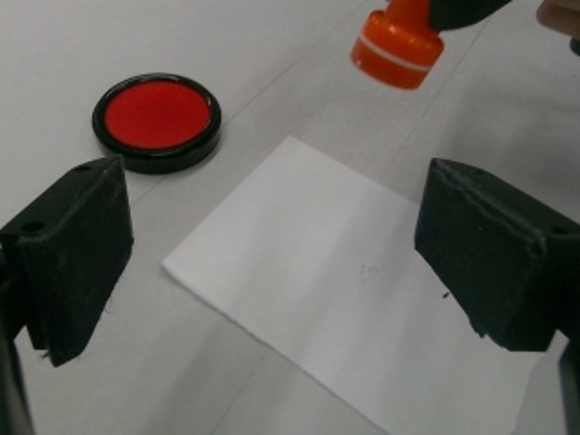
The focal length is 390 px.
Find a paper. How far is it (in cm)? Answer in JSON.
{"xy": [299, 260], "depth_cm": 18.1}
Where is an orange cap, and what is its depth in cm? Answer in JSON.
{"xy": [399, 46], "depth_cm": 11.7}
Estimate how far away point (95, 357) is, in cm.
15.0
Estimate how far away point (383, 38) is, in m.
0.118
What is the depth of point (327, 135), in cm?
23.2
